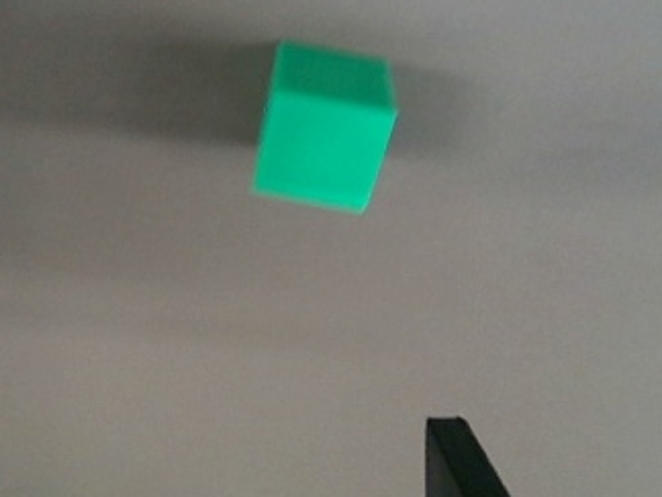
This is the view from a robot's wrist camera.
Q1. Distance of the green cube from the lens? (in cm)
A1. Estimated at 22.9 cm.

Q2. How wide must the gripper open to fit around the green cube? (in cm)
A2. Maybe 3.6 cm.

